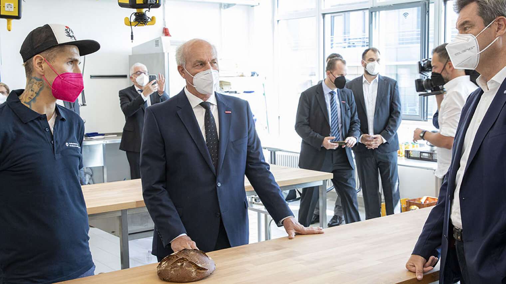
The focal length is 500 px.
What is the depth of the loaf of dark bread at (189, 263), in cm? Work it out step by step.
Edge pixels: (156, 267), (215, 267)
Actual size ≈ 21.5 cm
Size in pixels = 215 - 156 = 59 px
Distance = focal length × actual size / size in pixels = 500 × 21.5 / 59 = 182.2 cm
